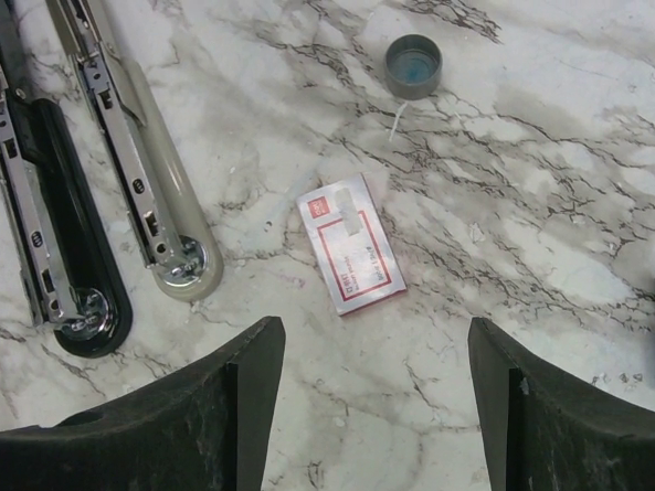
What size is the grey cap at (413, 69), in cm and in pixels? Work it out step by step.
Physical span ≈ 3.7 cm
Edge pixels: (413, 34), (413, 99)
Span in the image = 99 - 34 = 65 px
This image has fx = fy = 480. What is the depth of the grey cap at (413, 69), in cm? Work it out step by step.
Depth = focal length * physical span / span in the image = 480 * 3.7 / 65 = 27.3 cm
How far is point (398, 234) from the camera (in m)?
0.27
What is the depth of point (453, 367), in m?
0.25
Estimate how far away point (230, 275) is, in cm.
26.6
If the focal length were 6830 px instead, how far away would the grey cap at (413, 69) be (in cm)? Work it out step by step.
Depth = focal length * physical span / span in the image = 6830 * 3.7 / 65 = 388.8 cm
